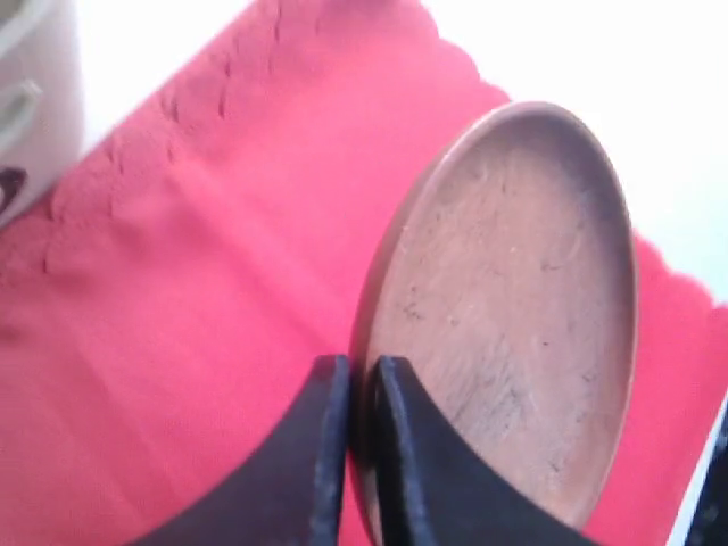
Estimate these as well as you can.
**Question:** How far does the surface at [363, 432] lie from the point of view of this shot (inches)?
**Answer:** roughly 4.2 in

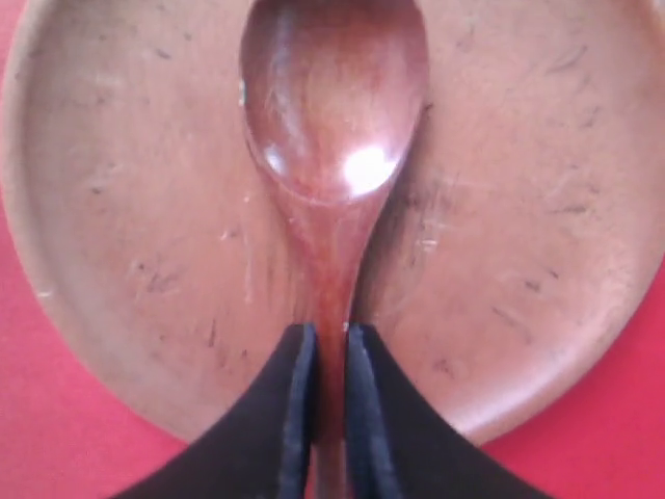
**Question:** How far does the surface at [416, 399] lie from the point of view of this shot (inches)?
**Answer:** roughly 3.4 in

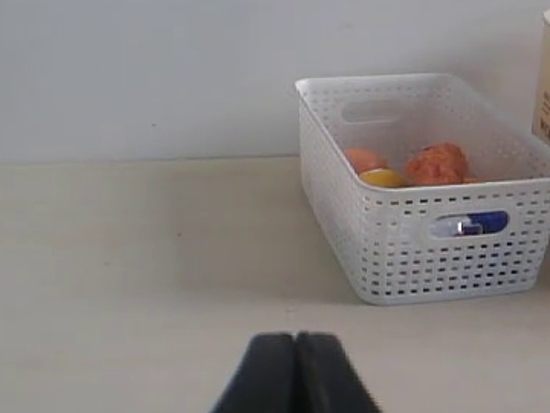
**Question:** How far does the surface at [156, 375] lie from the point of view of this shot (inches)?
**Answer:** roughly 17.0 in

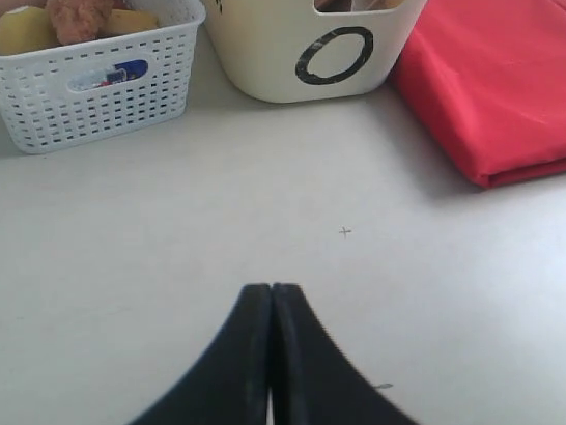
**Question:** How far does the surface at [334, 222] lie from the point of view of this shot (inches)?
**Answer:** roughly 14.4 in

